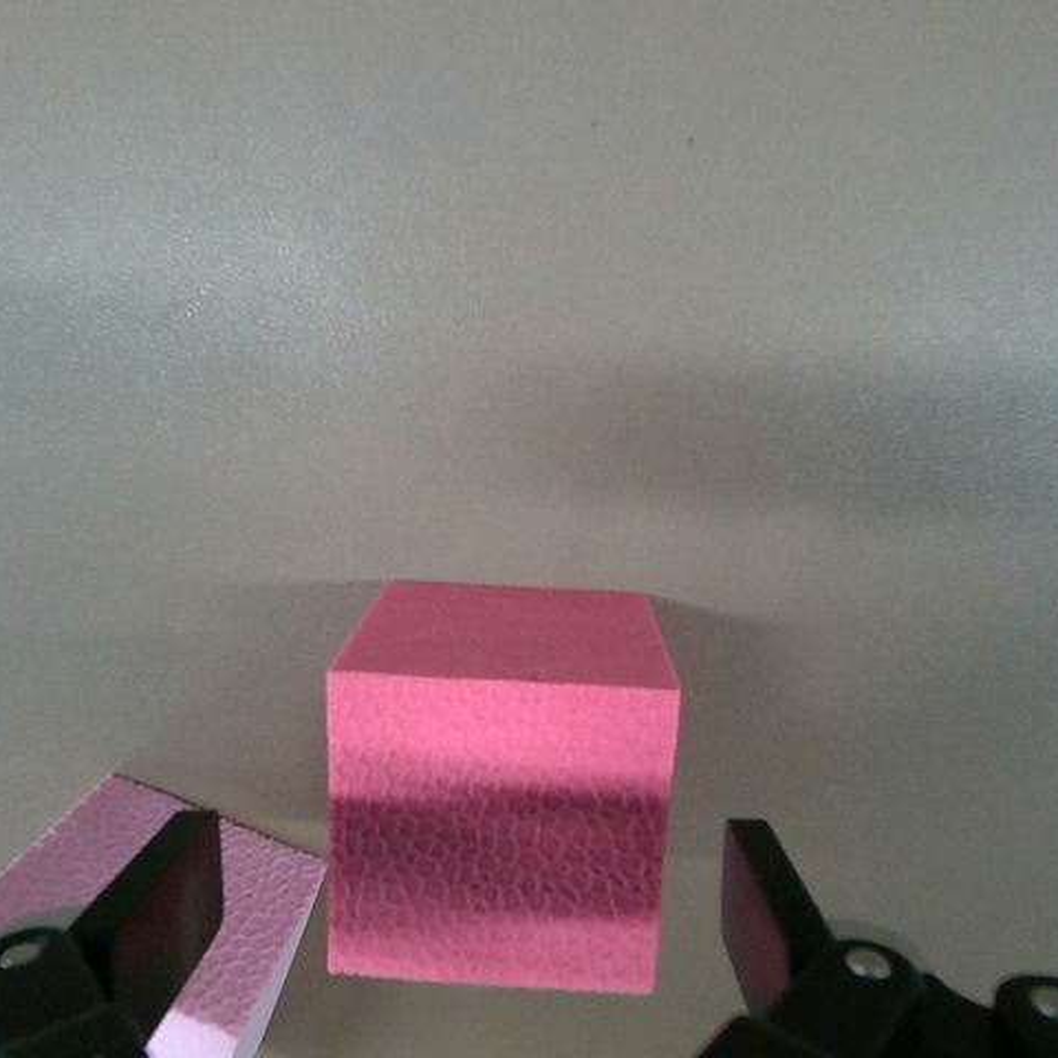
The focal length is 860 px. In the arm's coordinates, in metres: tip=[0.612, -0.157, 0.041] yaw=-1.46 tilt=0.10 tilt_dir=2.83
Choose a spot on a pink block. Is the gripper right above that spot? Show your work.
Pink block: pixel (503, 717)
Where the gripper would land: (473, 861)
Error right in the image ≈ 0.008 m
Error up in the image ≈ 0.033 m
Image right, in the arm's axes = (cos(yaw), sin(yaw)) = (cos(-1.46), sin(-1.46)) = (0.111, -0.994)
Image up, in the arm's axes = (-sin(yaw), cos(yaw)) = (0.994, 0.111)
Move = error right * image right + error up * image up = 0.008 * (0.111, -0.994) + 0.033 * (0.994, 0.111) = (0.034, -0.004) m
Goal = tip + move = (0.612, -0.157) + (0.034, -0.004) = (0.646, -0.161) m
Length of the move = sqrt(0.034^2 + (-0.004)^2) = 0.034 m
Lined up (within 0.02 m)? 0.034 >= 0.02, so no
